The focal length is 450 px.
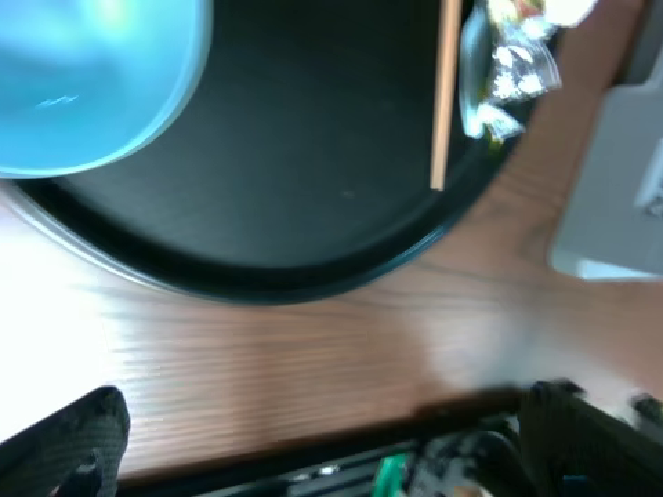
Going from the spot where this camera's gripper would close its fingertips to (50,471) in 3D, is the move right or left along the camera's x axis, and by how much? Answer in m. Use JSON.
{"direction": "left", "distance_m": 0.042}

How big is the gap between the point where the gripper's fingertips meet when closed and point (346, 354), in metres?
0.24

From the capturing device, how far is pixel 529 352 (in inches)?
19.12

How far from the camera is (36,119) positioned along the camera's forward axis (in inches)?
6.23

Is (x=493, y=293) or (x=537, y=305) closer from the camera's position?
(x=493, y=293)

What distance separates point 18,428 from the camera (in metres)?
0.22

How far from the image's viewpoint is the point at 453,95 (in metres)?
0.30

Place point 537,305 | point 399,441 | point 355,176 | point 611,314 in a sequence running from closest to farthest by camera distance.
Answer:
1. point 355,176
2. point 399,441
3. point 537,305
4. point 611,314

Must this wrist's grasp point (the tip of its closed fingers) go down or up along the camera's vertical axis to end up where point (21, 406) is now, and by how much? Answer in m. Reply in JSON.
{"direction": "down", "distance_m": 0.045}

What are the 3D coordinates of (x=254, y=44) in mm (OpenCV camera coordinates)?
(-37, -99, 216)

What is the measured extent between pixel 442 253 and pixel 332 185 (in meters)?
0.13

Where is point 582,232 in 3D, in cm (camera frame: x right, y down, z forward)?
(22.8, -1.5, 41.0)

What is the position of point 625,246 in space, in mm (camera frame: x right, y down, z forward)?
(249, -2, 382)

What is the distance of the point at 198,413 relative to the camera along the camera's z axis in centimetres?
27.9

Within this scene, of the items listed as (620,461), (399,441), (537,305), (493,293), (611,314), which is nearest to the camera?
(620,461)

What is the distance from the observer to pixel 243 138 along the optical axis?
0.755 ft

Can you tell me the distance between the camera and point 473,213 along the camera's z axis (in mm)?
355

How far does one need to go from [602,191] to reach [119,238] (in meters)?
0.39

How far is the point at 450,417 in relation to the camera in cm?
43.4

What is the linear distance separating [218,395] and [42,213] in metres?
0.16

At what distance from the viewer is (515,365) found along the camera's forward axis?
478mm

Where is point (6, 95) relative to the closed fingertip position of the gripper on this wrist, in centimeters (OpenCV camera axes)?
(-11.4, -8.9, 6.2)

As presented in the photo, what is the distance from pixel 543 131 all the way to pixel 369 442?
292 millimetres

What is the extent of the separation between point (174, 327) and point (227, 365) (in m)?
0.05

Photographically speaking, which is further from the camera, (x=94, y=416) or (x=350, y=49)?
(x=350, y=49)

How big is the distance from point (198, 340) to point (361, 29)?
0.20 metres
